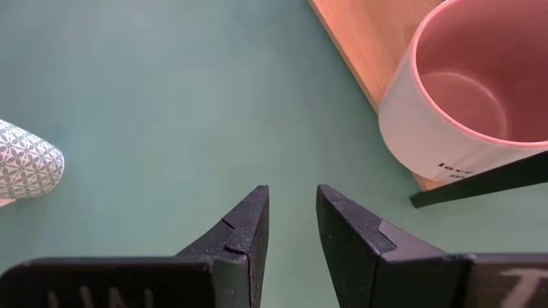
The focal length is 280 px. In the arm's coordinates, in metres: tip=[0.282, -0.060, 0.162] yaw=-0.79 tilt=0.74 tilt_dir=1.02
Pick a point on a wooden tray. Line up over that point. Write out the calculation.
Wooden tray: at (370, 26)
Going straight down, the gripper lands at: (321, 235)
Offset right in the image ≈ 0.061 m
Offset up in the image ≈ 0.193 m
Image right, in the arm's axes = (cos(yaw), sin(yaw)) = (cos(-0.79), sin(-0.79)) = (0.704, -0.710)
Image up, in the arm's axes = (-sin(yaw), cos(yaw)) = (0.710, 0.704)
Move = offset right * image right + offset up * image up = 0.061 * (0.704, -0.710) + 0.193 * (0.710, 0.704) = (0.180, 0.093) m
Goal = tip + move = (0.282, -0.060) + (0.180, 0.093) = (0.462, 0.033) m
Length of the move = sqrt(0.180^2 + 0.093^2) = 0.203 m
Lined up before the move (within 0.02 m)? 0.203 >= 0.02, so no
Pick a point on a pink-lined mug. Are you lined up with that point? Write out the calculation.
Pink-lined mug: at (463, 112)
Going straight down, the gripper lands at: (321, 235)
Offset right in the image ≈ 0.117 m
Offset up in the image ≈ 0.085 m
Image right, in the arm's axes = (cos(yaw), sin(yaw)) = (cos(-0.79), sin(-0.79)) = (0.704, -0.710)
Image up, in the arm's axes = (-sin(yaw), cos(yaw)) = (0.710, 0.704)
Move = offset right * image right + offset up * image up = 0.117 * (0.704, -0.710) + 0.085 * (0.710, 0.704) = (0.143, -0.023) m
Goal = tip + move = (0.282, -0.060) + (0.143, -0.023) = (0.425, -0.083) m
Length of the move = sqrt(0.143^2 + (-0.023)^2) = 0.145 m
Lined up (within 0.02 m)? 0.145 >= 0.02, so no
